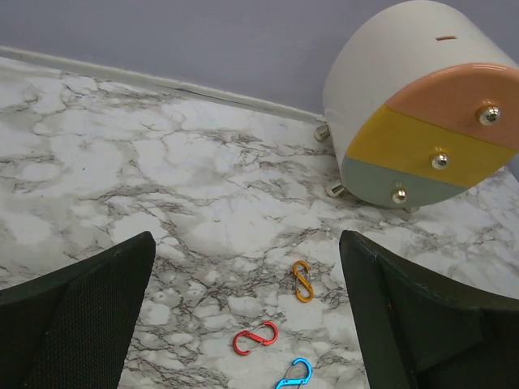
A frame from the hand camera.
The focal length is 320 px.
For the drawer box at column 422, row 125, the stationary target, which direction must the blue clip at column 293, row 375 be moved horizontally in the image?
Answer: Right
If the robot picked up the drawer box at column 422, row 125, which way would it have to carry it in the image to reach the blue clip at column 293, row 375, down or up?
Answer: Down
